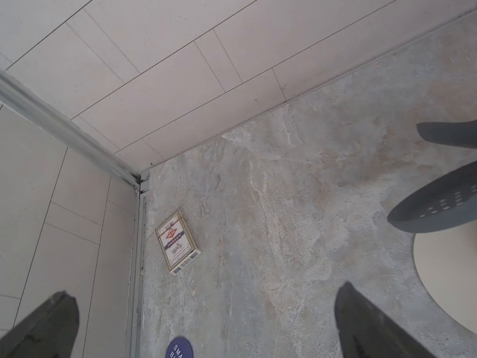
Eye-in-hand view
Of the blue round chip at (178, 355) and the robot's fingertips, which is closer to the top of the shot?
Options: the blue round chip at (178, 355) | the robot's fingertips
the robot's fingertips
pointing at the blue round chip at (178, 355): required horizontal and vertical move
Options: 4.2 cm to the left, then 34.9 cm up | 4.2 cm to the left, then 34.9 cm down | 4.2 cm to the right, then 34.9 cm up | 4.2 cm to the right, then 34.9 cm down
4.2 cm to the left, then 34.9 cm down
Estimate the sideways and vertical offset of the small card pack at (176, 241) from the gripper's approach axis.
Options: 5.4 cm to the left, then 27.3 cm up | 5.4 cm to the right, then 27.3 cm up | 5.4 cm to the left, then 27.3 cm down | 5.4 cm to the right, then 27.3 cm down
5.4 cm to the left, then 27.3 cm down
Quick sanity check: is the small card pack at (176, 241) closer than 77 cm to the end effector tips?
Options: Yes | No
Yes
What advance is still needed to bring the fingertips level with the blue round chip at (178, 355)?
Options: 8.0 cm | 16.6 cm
16.6 cm
